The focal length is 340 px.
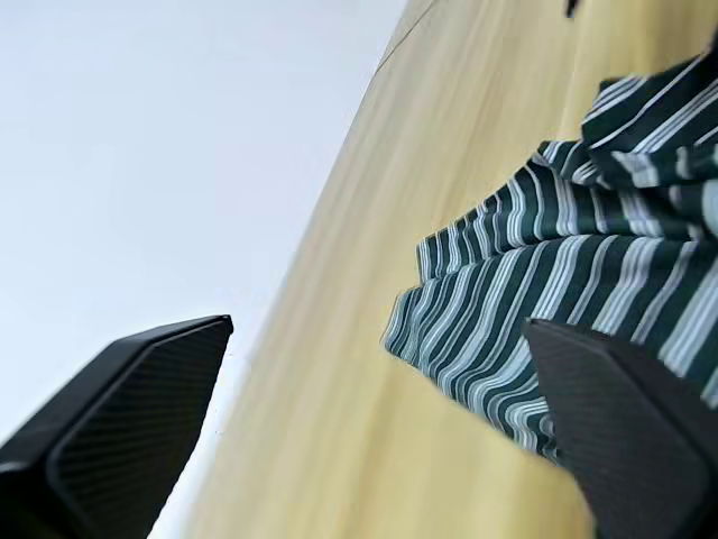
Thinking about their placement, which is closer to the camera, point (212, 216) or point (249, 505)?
point (249, 505)

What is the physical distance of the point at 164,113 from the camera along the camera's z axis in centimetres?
66.1

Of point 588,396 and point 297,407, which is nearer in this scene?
point 588,396

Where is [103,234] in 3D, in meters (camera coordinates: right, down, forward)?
(-0.473, -0.104, 0.617)

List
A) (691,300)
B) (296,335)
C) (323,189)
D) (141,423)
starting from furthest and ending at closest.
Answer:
(323,189) > (296,335) > (691,300) > (141,423)

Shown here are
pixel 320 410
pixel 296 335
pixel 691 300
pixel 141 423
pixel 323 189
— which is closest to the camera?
pixel 141 423

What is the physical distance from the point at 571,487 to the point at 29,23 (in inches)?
38.91

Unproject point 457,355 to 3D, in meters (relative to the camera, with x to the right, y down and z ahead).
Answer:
(0.070, 0.048, 0.258)

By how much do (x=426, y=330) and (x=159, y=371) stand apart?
25.6cm

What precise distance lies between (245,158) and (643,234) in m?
0.717

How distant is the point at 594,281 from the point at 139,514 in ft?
0.746

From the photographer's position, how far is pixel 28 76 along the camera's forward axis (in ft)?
1.887

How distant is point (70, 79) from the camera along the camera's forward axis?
1.970ft

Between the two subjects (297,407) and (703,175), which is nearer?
(703,175)

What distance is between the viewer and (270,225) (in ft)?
2.428

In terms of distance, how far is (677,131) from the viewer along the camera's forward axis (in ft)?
0.589

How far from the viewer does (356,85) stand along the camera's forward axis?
2.757 feet

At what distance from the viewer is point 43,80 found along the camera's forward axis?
0.584 metres

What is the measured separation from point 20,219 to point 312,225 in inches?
20.12

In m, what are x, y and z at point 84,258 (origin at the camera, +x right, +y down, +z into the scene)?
(-0.498, -0.059, 0.605)

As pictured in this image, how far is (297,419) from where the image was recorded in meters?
0.446

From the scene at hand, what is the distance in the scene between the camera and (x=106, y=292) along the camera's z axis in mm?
617

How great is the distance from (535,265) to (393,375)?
0.160 m
